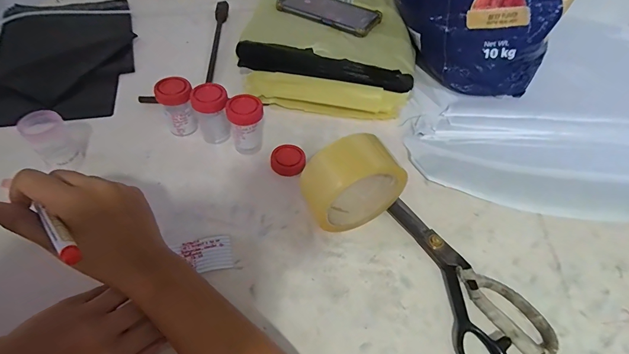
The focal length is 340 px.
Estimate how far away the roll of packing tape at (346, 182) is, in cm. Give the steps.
Edges: (310, 211), (393, 156)
True size: about 10.2 cm
Size in pixels = sqrt((393 - 310)^2 + (211 - 156)^2) = 100 px
Depth = focal length * true size / size in pixels = 340 * 10.2 / 100 = 34.7 cm
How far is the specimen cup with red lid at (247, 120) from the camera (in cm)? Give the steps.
Edges: (242, 93), (249, 154)
True size: about 7.6 cm
Size in pixels = sqrt((249 - 242)^2 + (154 - 93)^2) = 61 px
Depth = focal length * true size / size in pixels = 340 * 7.6 / 61 = 42.4 cm
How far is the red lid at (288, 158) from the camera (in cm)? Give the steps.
Edges: (270, 160), (306, 160)
True size: about 4.6 cm
Size in pixels = 306 - 270 = 36 px
Depth = focal length * true size / size in pixels = 340 * 4.6 / 36 = 43.4 cm
